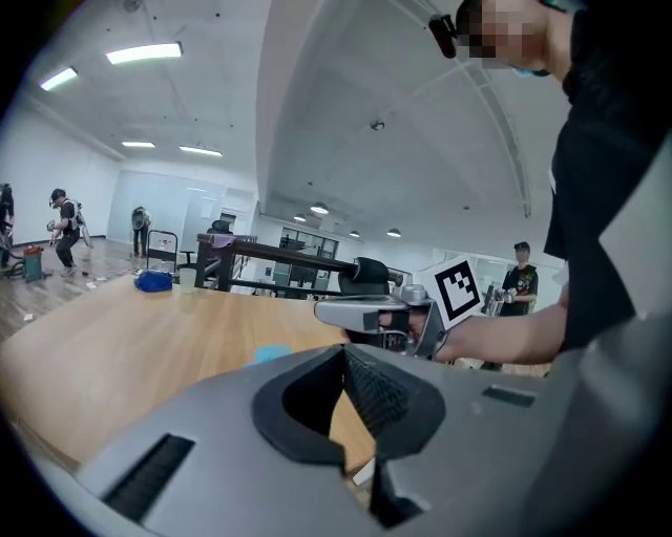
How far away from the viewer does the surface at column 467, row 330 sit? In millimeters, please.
165 mm

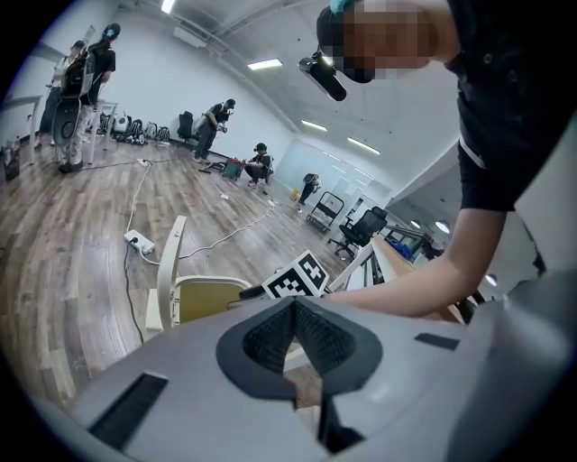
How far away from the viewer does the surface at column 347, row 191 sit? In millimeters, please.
5572 mm

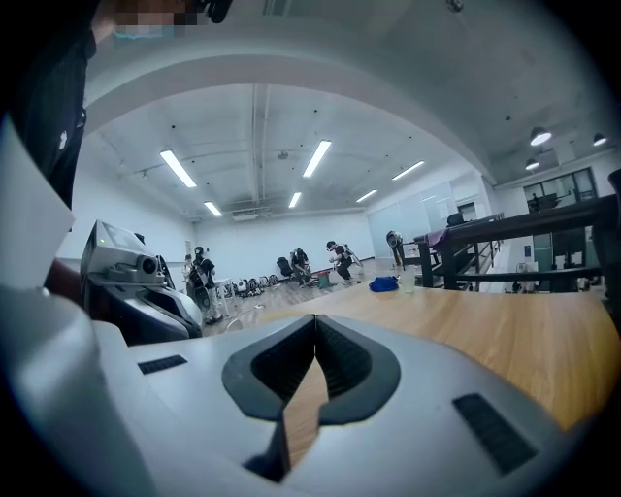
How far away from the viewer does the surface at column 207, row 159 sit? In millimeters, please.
2680 mm

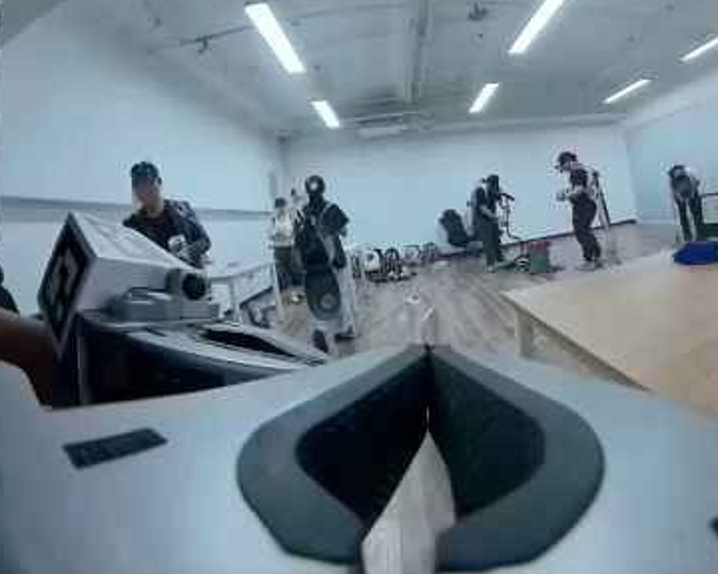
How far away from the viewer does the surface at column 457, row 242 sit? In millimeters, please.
6141 mm

